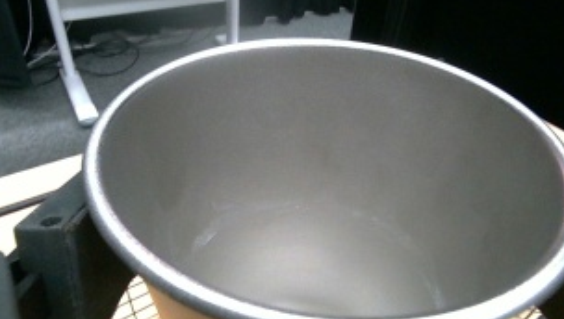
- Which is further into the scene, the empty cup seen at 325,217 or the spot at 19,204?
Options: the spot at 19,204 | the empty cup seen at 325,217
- the spot at 19,204
